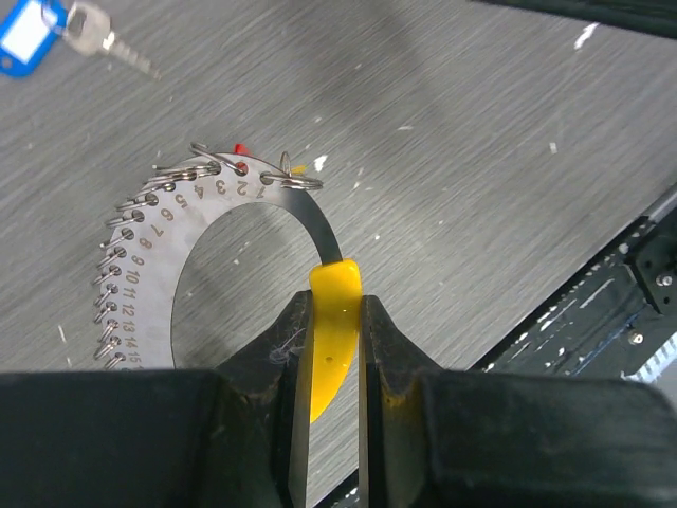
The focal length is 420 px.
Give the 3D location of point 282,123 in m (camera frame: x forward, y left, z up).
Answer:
(0.259, 0.035, 0.083)

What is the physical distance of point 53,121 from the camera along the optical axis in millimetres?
225

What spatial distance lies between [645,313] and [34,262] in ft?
1.50

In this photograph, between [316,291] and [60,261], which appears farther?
[60,261]

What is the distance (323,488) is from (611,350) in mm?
265

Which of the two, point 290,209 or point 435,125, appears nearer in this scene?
point 290,209

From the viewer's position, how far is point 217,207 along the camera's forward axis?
0.421 ft

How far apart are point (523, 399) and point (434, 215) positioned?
0.882 feet

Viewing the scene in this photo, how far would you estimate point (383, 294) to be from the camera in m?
0.29

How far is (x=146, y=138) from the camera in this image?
23.9 cm

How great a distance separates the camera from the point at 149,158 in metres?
0.24

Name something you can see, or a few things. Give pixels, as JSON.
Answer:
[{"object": "keyring", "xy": [185, 238]}]

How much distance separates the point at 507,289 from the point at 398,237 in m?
0.10

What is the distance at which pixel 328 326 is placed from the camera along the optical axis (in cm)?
14.4

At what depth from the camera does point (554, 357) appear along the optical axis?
33.6 centimetres

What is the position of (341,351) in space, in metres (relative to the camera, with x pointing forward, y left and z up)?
(0.149, -0.001, -0.034)

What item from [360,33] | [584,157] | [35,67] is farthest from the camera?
[584,157]

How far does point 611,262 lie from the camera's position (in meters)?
0.34
